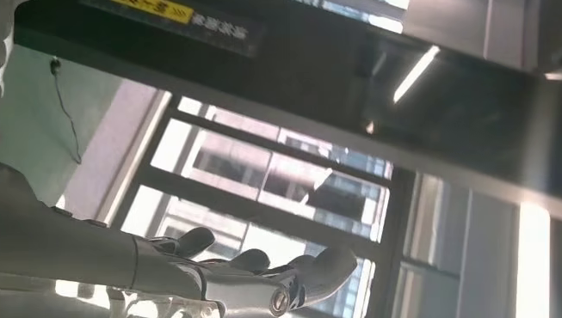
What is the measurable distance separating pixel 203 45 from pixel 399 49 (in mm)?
208

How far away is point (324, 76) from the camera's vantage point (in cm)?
38.9

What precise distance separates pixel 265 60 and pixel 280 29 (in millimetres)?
43

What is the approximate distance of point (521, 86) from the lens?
15.77 inches

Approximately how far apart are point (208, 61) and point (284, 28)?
0.091 m

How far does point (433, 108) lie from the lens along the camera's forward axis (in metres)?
0.385

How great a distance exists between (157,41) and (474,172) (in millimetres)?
346

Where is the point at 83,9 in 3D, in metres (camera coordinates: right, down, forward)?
(-0.215, -0.164, 0.388)

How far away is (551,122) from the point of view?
38.9cm

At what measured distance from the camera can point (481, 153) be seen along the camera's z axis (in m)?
0.374

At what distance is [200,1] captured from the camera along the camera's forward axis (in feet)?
1.339

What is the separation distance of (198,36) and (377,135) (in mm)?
213

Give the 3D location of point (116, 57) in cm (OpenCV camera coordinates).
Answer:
(-17.2, -10.7, 37.6)

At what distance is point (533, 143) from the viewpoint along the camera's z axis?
380mm

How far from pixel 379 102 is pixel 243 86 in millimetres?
138

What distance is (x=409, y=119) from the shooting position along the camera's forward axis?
1.243 feet

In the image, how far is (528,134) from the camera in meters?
0.383

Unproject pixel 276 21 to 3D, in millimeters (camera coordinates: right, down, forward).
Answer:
(-5, -151, 408)
